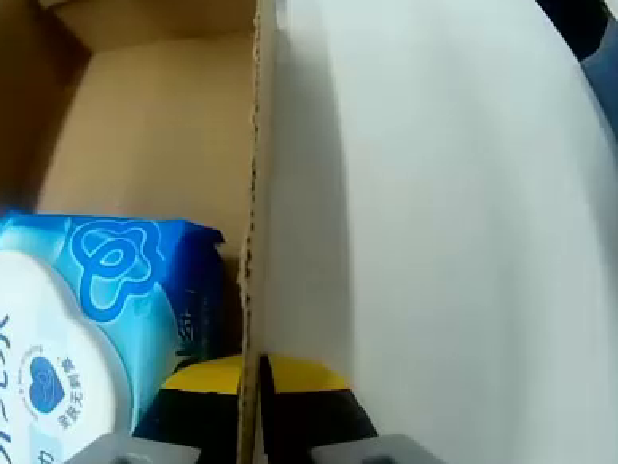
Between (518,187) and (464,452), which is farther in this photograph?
(518,187)

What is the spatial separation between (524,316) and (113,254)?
173 millimetres

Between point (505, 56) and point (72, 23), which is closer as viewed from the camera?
point (72, 23)

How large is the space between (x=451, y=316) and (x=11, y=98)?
0.825 ft

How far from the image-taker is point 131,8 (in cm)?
14.8

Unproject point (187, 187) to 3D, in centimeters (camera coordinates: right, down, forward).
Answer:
(-5.6, -2.1, 14.7)

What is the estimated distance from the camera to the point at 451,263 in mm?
142

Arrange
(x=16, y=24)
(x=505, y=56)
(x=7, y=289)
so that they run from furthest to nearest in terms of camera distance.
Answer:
1. (x=505, y=56)
2. (x=16, y=24)
3. (x=7, y=289)

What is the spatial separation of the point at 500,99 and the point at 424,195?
0.310ft

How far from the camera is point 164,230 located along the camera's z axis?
93 millimetres

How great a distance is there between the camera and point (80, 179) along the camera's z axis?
148 millimetres

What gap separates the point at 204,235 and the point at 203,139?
73mm

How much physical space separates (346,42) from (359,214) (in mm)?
112

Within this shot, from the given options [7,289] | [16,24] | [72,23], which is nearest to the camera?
[7,289]

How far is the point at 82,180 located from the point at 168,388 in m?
0.130

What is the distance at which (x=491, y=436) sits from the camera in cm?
11.8

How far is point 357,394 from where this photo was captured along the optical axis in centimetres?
12.5

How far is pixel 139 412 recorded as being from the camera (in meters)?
0.069

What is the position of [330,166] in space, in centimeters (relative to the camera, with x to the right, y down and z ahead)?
(1.0, -3.0, 15.5)

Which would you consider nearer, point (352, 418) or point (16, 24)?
point (352, 418)

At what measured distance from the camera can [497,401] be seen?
4.84 inches

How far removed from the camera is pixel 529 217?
5.91 inches

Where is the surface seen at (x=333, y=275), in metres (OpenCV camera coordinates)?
(0.011, 0.018, 0.140)
